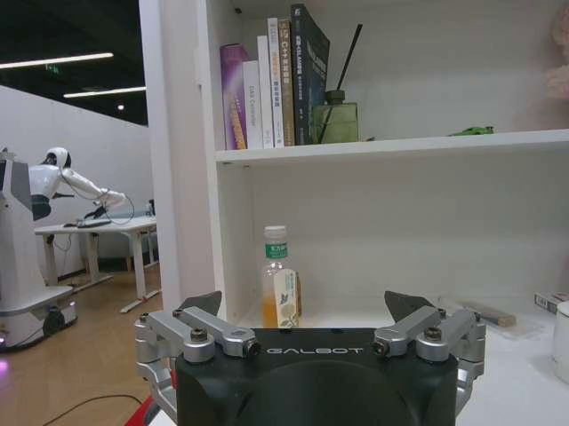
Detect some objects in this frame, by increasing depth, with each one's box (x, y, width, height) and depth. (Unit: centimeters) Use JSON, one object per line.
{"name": "green toy", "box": [449, 126, 45, 10], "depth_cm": 62.5}
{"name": "brown book", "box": [278, 19, 17, 127], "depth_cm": 62.9}
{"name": "orange juice bottle", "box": [261, 225, 37, 103], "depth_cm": 63.4}
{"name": "white book", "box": [268, 18, 16, 129], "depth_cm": 63.4}
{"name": "white book", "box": [258, 36, 16, 112], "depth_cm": 64.5}
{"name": "white book", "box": [243, 60, 20, 89], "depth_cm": 65.3}
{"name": "purple book", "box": [220, 44, 28, 106], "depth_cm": 65.7}
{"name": "black book", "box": [291, 4, 39, 141], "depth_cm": 67.7}
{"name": "green glass bottle", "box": [312, 91, 47, 53], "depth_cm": 69.5}
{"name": "white humanoid robot", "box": [0, 147, 126, 204], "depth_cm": 237.8}

